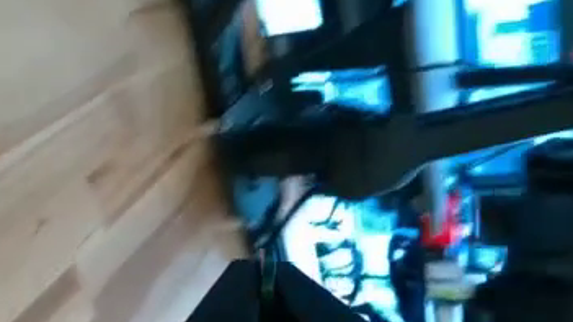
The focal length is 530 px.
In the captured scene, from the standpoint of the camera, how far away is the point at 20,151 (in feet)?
0.967

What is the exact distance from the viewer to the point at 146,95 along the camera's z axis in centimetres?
41.5

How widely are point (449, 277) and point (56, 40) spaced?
2.330 metres

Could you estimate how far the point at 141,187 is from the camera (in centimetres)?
40.5

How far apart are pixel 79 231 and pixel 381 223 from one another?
11.094 ft

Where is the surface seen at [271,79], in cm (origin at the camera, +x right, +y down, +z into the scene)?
(-1.9, -9.3, 61.5)

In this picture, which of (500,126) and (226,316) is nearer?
(226,316)

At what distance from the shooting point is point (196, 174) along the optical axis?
0.484 meters

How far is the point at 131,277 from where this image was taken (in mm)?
387

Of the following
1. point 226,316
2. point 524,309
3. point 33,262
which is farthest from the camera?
point 33,262

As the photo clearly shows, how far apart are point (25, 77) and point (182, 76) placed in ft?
0.584

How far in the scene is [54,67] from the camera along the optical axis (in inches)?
12.75

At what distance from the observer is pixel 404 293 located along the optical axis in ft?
11.435

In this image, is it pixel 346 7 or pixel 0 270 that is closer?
pixel 0 270

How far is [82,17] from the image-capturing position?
35.0 cm

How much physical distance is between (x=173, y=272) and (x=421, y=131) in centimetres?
24.7

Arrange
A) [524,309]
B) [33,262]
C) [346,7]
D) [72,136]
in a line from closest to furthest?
1. [524,309]
2. [33,262]
3. [72,136]
4. [346,7]

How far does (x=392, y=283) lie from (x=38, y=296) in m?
3.523

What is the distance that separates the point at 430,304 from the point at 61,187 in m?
2.515

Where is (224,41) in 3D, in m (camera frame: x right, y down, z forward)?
(-0.058, -0.108, 0.487)

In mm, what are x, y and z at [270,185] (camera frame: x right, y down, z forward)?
(-19, 27, 567)

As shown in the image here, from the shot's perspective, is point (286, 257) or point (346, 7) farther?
point (346, 7)

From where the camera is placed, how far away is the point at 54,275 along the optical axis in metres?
0.314
